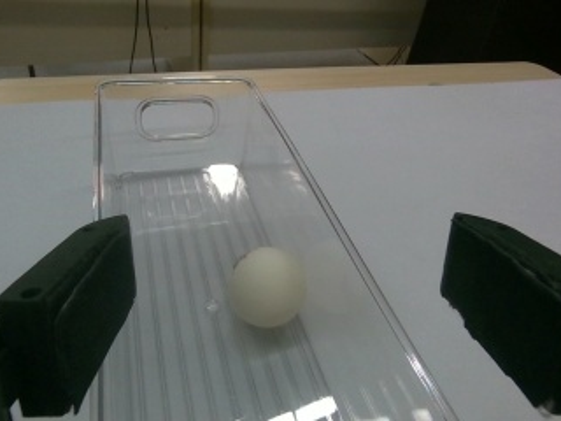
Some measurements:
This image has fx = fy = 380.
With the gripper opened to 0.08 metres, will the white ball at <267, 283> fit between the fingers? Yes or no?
Yes.
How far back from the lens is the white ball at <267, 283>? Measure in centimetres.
18.8 centimetres.
